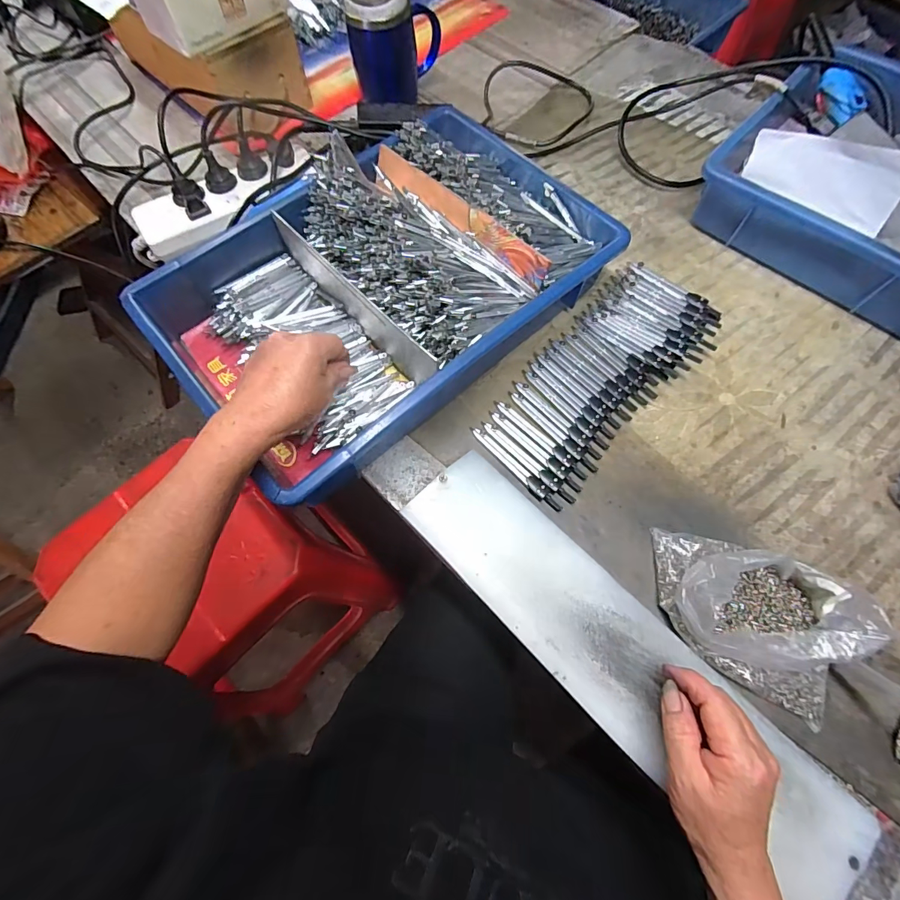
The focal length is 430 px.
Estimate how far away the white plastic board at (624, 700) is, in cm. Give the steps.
Opposite edges: (425, 489), (856, 881)
True size ~ 47.3 cm
Apparent size = sqrt((856 - 425)**2 + (881 - 489)**2) = 583 px
Distance from the camera = focal length * true size / apparent size = 430 * 47.3 / 583 = 34.9 cm
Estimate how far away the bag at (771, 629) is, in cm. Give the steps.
Opposite edges: (651, 528), (863, 658)
True size ~ 19.9 cm
Apparent size = sqrt((863 - 651)**2 + (658 - 528)**2) = 249 px
Distance from the camera = focal length * true size / apparent size = 430 * 19.9 / 249 = 34.4 cm
